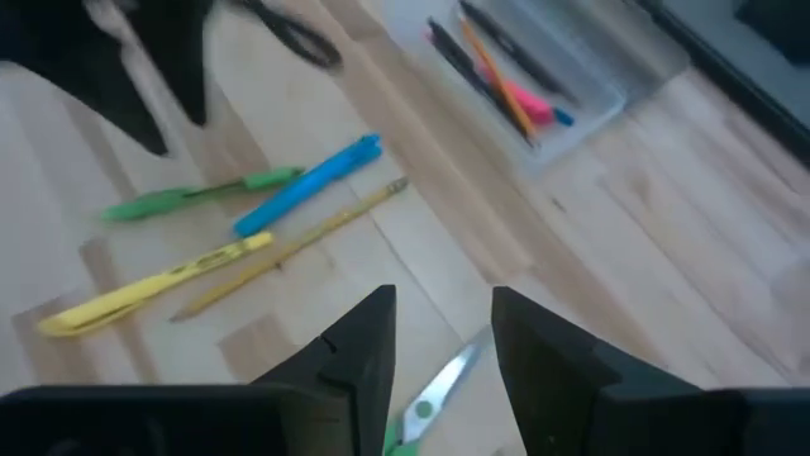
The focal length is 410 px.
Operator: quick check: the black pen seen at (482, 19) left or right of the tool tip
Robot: right
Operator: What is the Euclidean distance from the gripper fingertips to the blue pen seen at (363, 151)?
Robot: 23.6 cm
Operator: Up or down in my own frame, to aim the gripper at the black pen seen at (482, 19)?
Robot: up
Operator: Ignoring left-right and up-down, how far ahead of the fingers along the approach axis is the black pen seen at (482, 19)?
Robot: 38.5 cm
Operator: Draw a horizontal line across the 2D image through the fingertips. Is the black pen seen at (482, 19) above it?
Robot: yes
